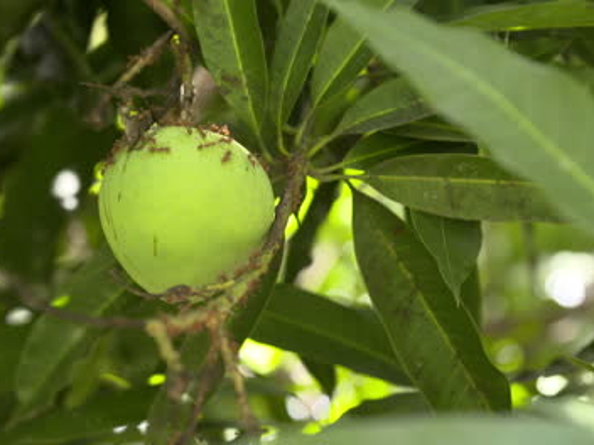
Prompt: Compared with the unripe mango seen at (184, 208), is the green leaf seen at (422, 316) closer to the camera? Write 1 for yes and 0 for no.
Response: 0

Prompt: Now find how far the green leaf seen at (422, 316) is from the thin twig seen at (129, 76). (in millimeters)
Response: About 188 mm.

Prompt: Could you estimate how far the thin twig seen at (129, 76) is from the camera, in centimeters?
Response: About 74 cm.

